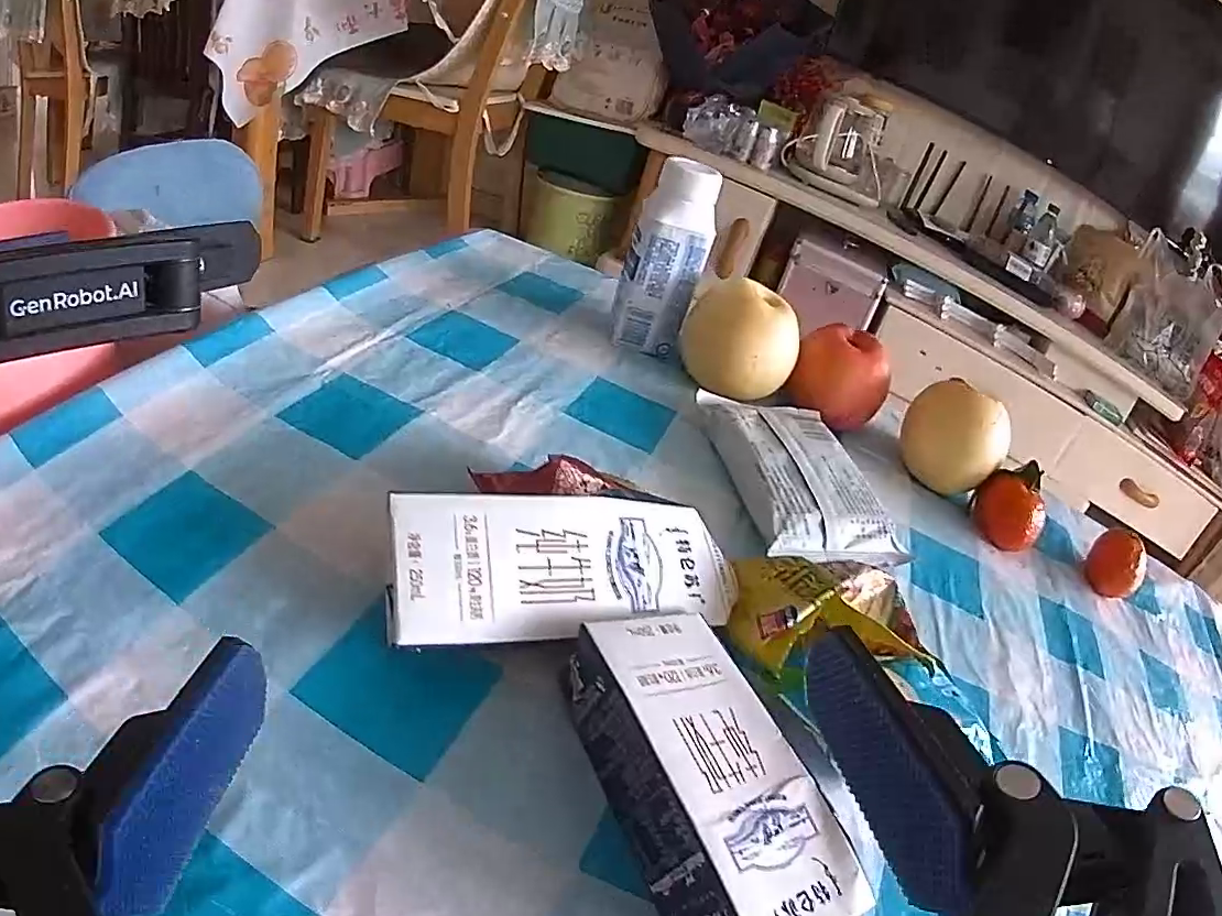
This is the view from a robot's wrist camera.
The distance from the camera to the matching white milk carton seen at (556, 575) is 238 millimetres.
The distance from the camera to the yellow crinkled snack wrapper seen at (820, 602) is 245 millimetres.
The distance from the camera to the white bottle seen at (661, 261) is 425 millimetres.
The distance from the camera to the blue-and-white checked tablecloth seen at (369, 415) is 342 millimetres.
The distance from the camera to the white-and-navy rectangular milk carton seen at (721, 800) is 177 millimetres.
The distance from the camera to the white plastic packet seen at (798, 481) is 342 millimetres.
